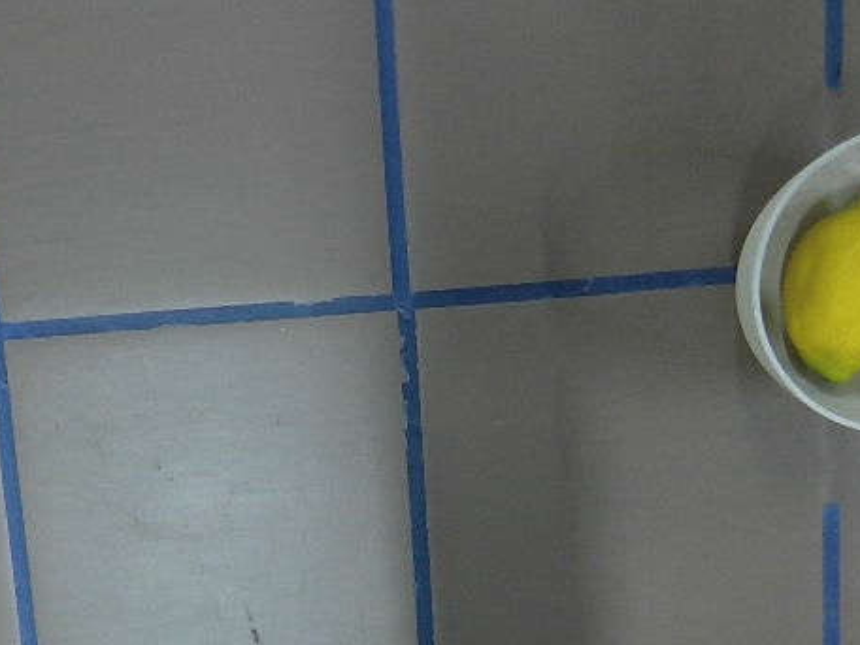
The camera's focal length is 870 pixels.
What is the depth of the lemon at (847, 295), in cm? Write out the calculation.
Physical size ≈ 8.9 cm
Opposite edges: (847, 208), (847, 380)
Size in pixels = 380 - 208 = 172 px
Depth = focal length * physical size / size in pixels = 870 * 8.9 / 172 = 45.0 cm
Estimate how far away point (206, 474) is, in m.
0.518
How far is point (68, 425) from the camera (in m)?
0.517
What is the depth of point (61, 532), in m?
0.525
